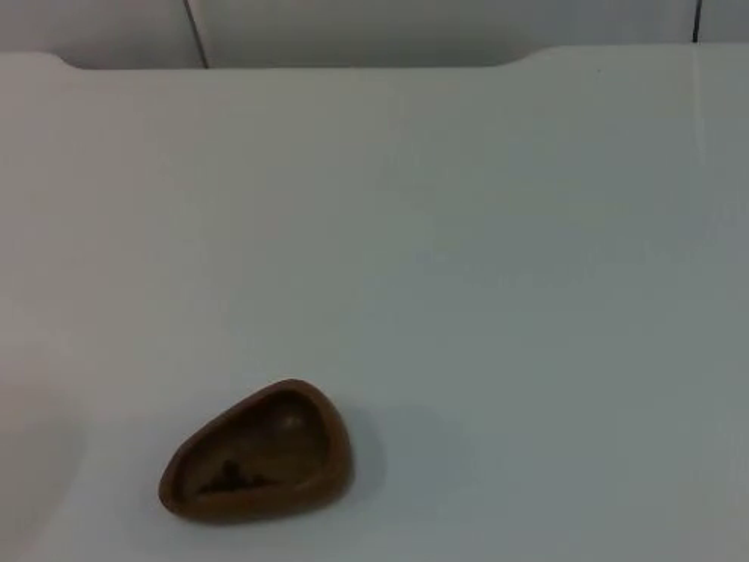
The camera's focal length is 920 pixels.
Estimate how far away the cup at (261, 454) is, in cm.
44.6
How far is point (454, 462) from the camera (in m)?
0.47
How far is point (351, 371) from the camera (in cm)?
51.9
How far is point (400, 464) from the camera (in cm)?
47.5
